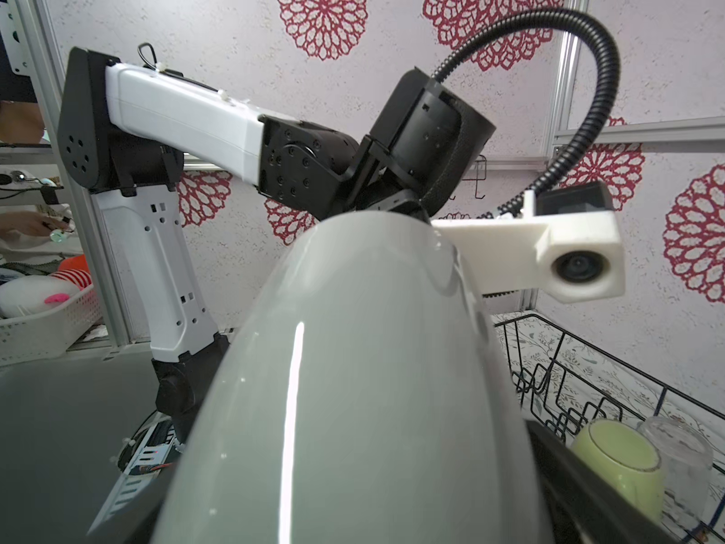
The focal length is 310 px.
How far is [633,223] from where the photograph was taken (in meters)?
0.568

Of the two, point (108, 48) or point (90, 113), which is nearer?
point (90, 113)

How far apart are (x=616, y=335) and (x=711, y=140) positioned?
37.0cm

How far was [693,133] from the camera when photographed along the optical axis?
1.455 ft

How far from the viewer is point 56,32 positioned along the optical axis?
1.784ft

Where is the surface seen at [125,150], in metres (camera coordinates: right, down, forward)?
(-0.243, -0.118, 0.326)

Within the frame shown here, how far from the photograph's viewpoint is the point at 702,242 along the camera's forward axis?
463 millimetres

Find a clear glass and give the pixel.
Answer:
[675,466]

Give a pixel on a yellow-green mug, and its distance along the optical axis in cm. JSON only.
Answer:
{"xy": [616, 466], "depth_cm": 25.9}

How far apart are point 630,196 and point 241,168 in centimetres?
71.2

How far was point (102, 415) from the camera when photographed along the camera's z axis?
1.716 ft

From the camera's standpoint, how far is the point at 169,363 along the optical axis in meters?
0.395

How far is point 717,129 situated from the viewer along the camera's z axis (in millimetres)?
413

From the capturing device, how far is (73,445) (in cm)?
47.2

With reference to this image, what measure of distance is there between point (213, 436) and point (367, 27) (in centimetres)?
73.6

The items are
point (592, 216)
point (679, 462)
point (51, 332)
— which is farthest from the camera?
point (51, 332)

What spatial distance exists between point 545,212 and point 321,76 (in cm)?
61.9

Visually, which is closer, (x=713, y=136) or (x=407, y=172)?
(x=407, y=172)

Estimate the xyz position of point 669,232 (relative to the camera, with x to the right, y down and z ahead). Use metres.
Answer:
(0.552, -0.066, 0.508)
